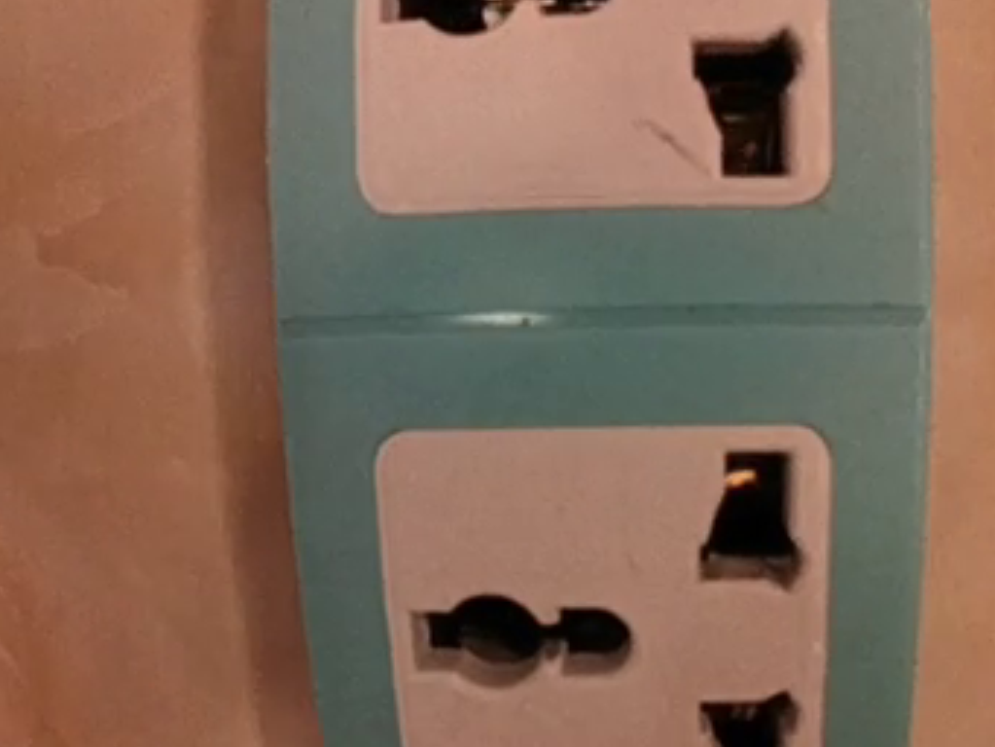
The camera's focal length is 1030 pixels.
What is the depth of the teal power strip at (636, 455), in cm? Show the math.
Actual span ~ 4.7 cm
Edge pixels: (290, 455), (926, 455)
Apparent span = 926 - 290 = 636 px
Depth = focal length * actual span / apparent span = 1030 * 4.7 / 636 = 7.6 cm
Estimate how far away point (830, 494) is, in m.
0.073
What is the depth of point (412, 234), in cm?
7.0
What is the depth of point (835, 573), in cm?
7.4
